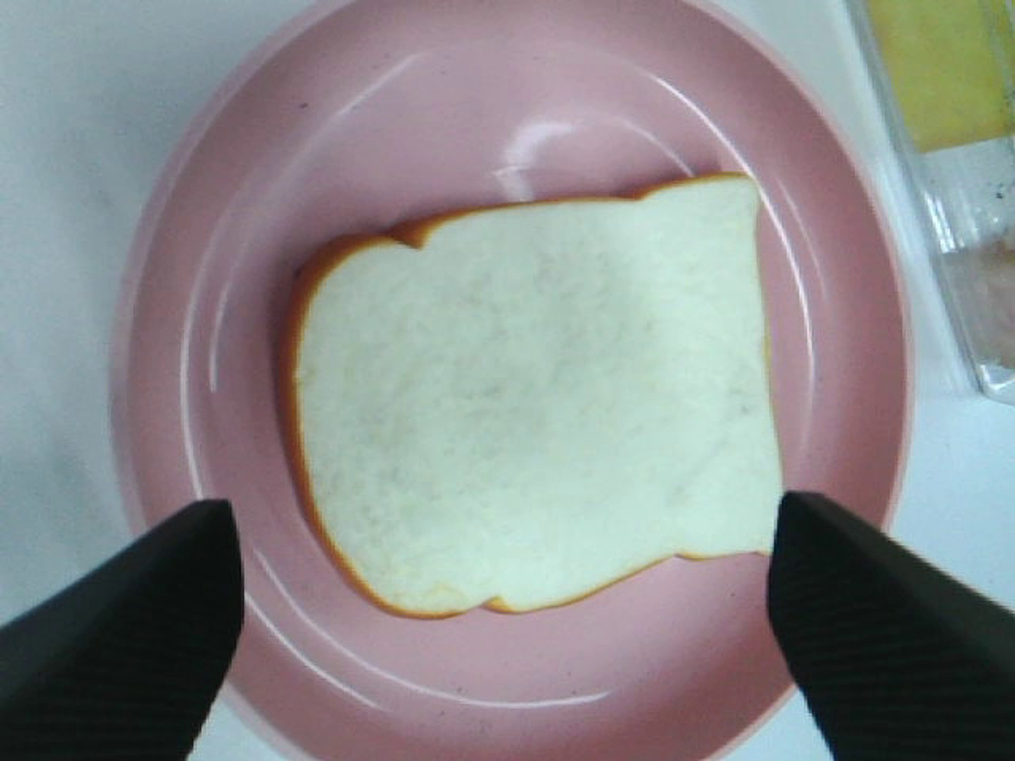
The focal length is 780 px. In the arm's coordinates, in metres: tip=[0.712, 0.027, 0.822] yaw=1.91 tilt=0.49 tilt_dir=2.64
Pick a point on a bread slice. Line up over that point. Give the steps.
Bread slice: pixel (527, 405)
Where the gripper would land: (400, 472)
Error right in the image ≈ 0.031 m
Error up in the image ≈ 0.015 m
Image right, in the arm's axes = (cos(yaw), sin(yaw)) = (cos(1.91), sin(1.91)) = (-0.333, 0.943)
Image up, in the arm's axes = (-sin(yaw), cos(yaw)) = (-0.943, -0.333)
Move = error right · image right + error up · image up = 0.031 · (-0.333, 0.943) + 0.015 · (-0.943, -0.333) = (-0.024, 0.024) m
New position = tip + move = (0.712, 0.027) + (-0.024, 0.024) = (0.688, 0.051) m
Distance to move = √((-0.024)² + 0.024²) = 0.034 m
Lined up before the move (within 0.02 m)? 0.034 ≥ 0.02, so no
